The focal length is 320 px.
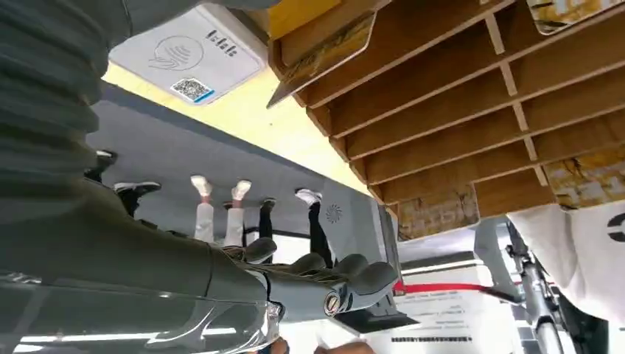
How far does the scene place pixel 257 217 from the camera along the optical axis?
125.52 inches

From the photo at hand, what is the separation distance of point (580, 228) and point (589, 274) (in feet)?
0.321

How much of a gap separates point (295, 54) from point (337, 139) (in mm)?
60

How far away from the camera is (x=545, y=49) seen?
16.4 centimetres

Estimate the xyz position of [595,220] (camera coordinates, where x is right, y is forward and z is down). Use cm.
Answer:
(60.4, 67.3, 8.8)

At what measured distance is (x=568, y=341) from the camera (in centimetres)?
159.4

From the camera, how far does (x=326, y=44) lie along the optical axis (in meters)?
0.161

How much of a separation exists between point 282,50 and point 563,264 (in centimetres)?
85.9

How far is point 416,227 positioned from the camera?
21.8 cm

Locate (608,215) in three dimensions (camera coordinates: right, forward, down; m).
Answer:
(0.608, 0.650, 0.074)

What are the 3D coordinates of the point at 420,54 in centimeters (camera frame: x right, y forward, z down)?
(6.3, 18.5, -7.3)

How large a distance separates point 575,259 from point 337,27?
0.845m

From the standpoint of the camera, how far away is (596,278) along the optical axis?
66.9cm

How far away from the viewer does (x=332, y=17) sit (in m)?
0.167

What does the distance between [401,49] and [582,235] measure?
31.11 inches

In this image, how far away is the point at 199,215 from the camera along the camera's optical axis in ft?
7.649

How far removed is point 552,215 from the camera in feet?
2.457

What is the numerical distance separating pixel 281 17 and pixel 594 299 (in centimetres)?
87.6
